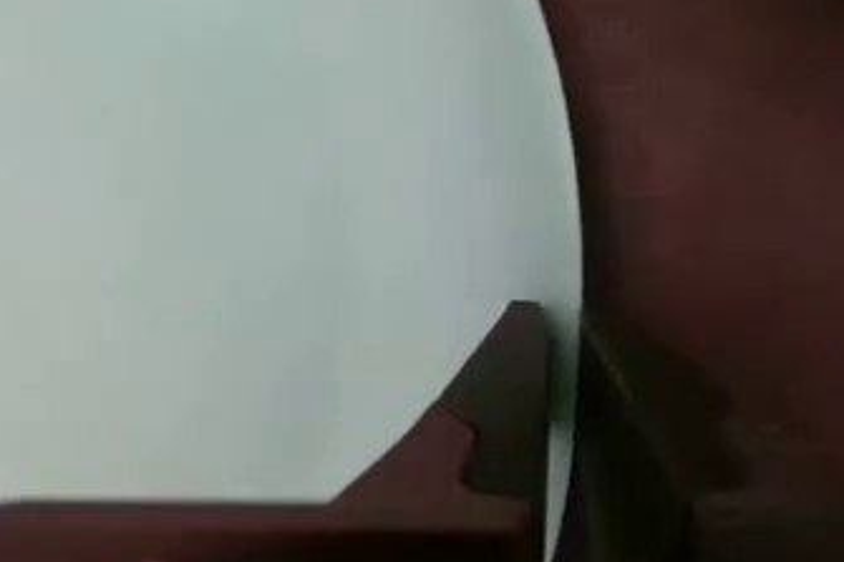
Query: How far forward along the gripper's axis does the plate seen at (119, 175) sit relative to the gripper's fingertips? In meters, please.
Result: 0.038 m
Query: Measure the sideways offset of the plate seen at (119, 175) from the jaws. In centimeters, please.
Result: 7.1 cm to the left
